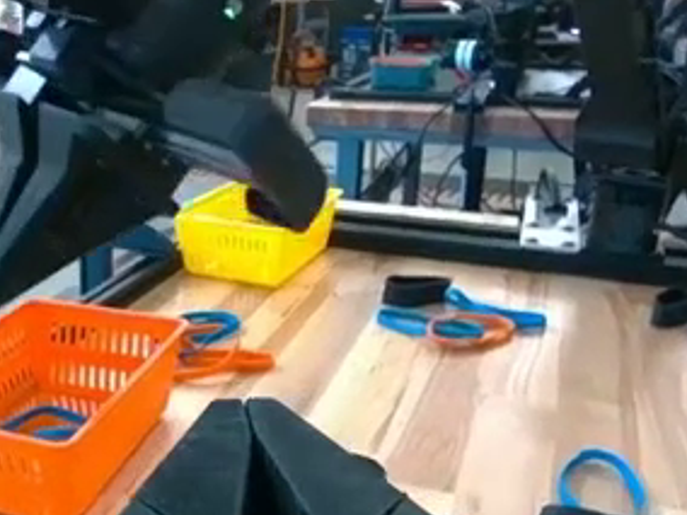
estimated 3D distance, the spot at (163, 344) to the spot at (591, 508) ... 23 cm
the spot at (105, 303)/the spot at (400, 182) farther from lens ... the spot at (400, 182)
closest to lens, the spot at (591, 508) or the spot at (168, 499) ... the spot at (168, 499)
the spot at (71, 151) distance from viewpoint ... 25 cm
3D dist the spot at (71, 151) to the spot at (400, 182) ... 259 cm
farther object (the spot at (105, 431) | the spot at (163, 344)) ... the spot at (163, 344)
